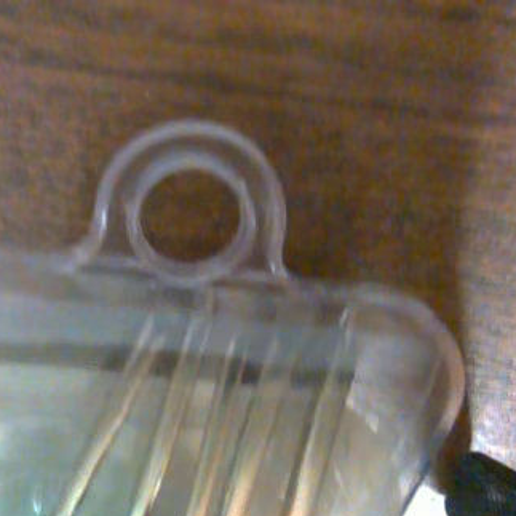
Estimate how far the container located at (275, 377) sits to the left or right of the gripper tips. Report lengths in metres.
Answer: Right by 0.013 m.
